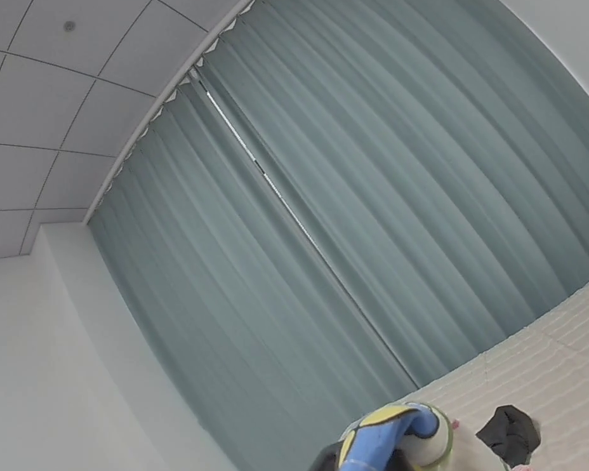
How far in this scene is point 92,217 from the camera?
2.86 meters

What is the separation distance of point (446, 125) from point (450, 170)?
0.760ft

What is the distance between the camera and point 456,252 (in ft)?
4.87

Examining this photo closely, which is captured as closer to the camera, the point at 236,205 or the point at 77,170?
the point at 236,205

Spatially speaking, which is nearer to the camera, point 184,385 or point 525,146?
point 525,146

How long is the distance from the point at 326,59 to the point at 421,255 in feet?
3.98

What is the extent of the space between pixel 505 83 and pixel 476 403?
4.855 feet

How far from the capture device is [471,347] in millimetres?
1445

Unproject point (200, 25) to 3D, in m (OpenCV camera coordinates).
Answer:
(-0.659, -1.397, 2.022)

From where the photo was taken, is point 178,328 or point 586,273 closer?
point 586,273

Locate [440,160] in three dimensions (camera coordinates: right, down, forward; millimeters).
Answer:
(708, -384, 1512)

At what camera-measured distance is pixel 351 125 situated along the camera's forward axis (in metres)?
1.71

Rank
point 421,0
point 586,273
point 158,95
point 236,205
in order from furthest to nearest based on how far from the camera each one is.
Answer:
point 158,95 → point 236,205 → point 421,0 → point 586,273

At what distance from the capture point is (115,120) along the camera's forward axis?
2258 millimetres

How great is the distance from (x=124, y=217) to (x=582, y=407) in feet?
9.81

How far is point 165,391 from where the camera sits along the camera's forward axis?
235.0cm

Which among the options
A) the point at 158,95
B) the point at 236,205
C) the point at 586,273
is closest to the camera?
the point at 586,273

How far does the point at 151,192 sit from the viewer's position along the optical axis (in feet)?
8.03

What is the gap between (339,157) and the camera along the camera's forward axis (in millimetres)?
1751

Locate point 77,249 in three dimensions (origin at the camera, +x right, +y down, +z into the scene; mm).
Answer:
(-1885, 75, 2627)

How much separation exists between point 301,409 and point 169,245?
146.6 centimetres

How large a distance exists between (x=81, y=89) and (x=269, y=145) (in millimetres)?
1278

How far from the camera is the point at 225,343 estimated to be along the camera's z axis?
216.5 centimetres
